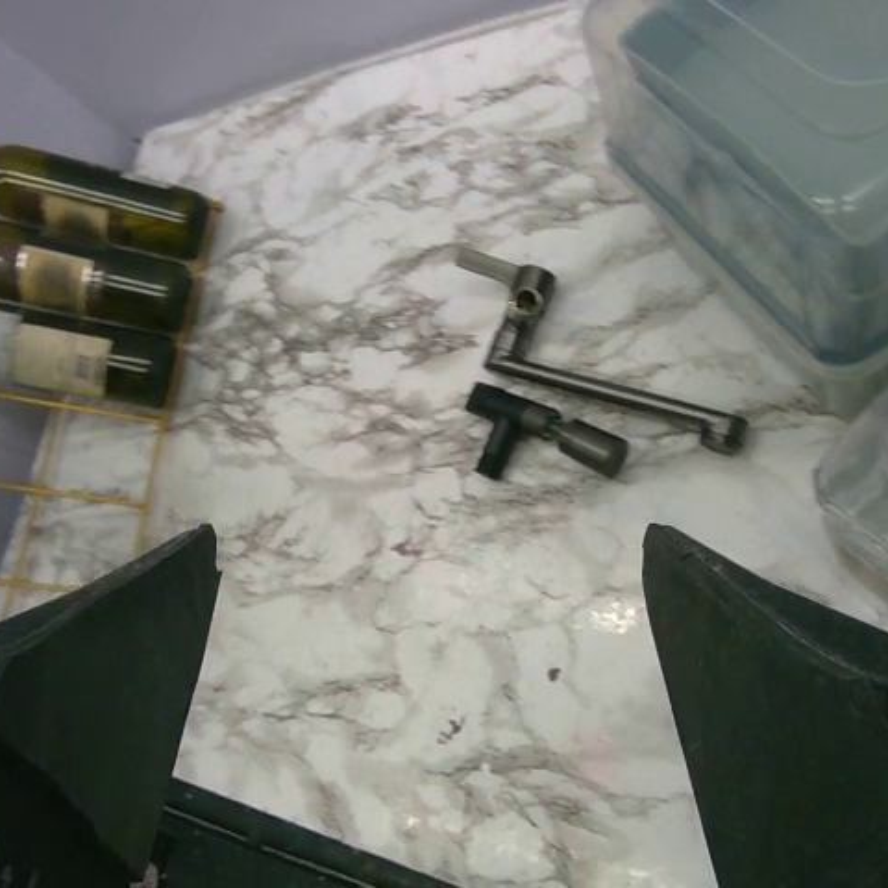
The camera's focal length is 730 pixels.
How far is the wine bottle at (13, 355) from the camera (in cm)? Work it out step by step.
Actual size ≈ 7.0 cm
Edges: (8, 384), (21, 309)
Size in pixels = √((21 − 8)² + (384 − 309)²) = 76 px
Distance from the camera = focal length × actual size / size in pixels = 730 × 7.0 / 76 = 67.2 cm
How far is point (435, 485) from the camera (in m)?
0.557
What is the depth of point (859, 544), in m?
0.263
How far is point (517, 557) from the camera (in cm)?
50.7
